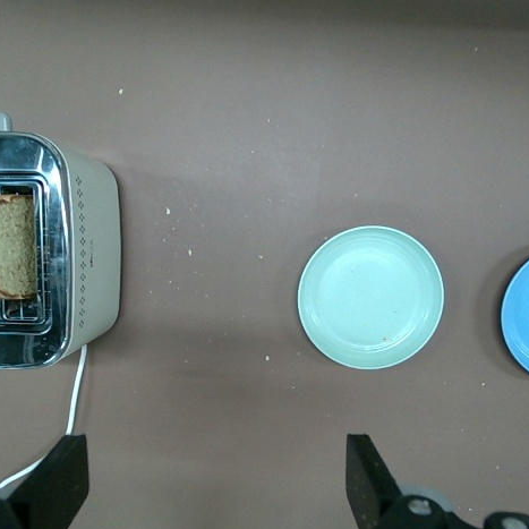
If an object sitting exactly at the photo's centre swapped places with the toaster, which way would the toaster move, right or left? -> right
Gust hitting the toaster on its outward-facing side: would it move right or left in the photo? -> right
